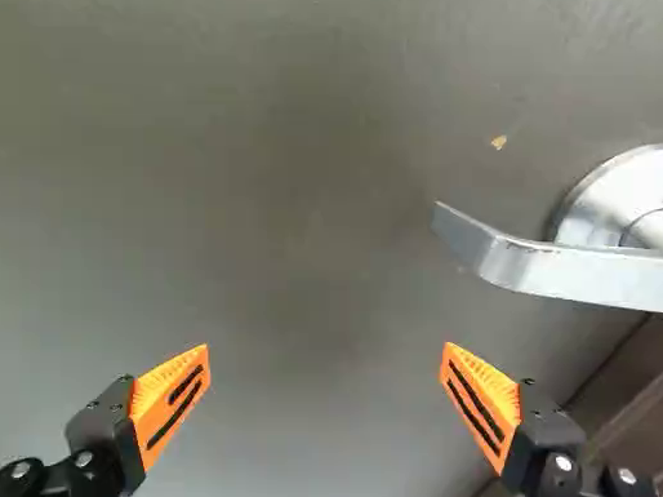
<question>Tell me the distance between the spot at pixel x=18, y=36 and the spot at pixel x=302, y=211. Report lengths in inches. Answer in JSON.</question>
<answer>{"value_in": 6.8}</answer>
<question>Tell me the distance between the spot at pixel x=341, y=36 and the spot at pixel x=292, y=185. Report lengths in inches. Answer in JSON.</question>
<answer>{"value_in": 3.0}</answer>
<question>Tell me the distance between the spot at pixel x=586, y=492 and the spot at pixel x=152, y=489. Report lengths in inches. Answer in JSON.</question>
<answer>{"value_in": 21.7}</answer>
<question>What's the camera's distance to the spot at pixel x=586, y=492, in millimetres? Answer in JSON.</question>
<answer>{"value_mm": 95}</answer>
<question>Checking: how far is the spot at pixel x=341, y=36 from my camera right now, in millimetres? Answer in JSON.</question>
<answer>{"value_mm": 158}</answer>
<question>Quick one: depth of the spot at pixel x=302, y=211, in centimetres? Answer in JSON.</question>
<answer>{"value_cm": 19.8}</answer>
